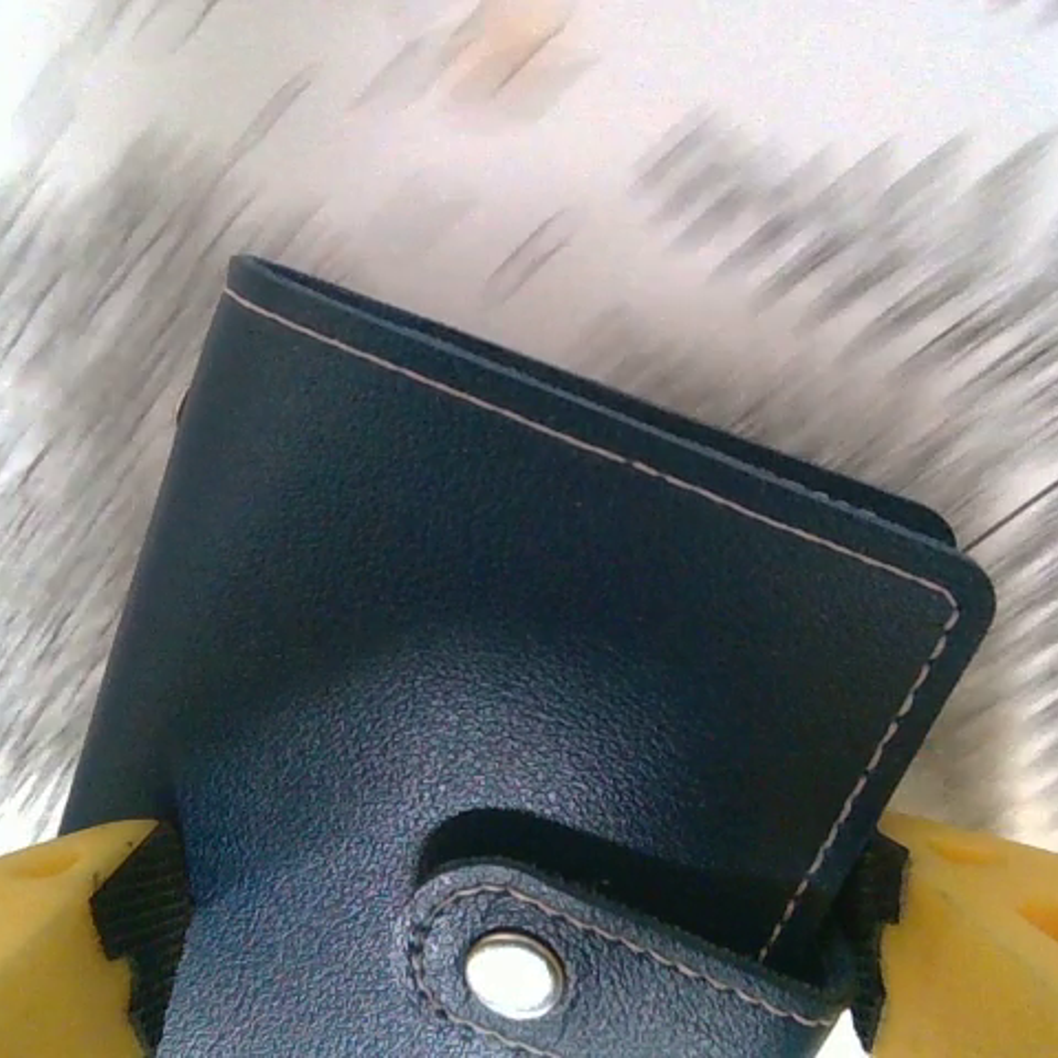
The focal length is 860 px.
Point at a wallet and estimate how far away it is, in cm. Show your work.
Pixel: (497, 649)
Opposite edges: (121, 623), (844, 888)
Size in the image = √((844 − 121)² + (888 − 623)²) = 770 px
Physical size ≈ 7.3 cm
Depth = focal length × physical size / size in the image = 860 × 7.3 / 770 = 8.2 cm
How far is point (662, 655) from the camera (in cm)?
7.4
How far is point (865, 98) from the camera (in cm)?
8.1
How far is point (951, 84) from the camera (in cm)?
8.0
